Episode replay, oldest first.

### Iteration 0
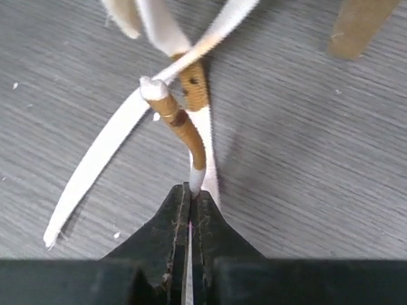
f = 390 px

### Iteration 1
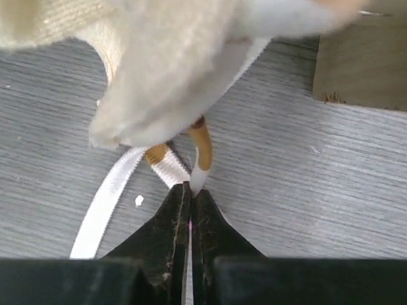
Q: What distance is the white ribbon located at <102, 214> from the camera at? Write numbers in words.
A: Eighteen centimetres
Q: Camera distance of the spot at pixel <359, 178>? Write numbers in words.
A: Seventeen centimetres
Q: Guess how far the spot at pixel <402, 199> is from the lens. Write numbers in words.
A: Seventeen centimetres
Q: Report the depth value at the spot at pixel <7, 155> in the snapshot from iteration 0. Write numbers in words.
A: Twenty-one centimetres
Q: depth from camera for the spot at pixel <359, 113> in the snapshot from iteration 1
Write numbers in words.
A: Seventeen centimetres
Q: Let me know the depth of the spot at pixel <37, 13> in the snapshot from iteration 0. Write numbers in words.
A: Twenty centimetres
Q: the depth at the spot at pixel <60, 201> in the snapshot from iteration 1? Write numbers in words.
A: Eighteen centimetres
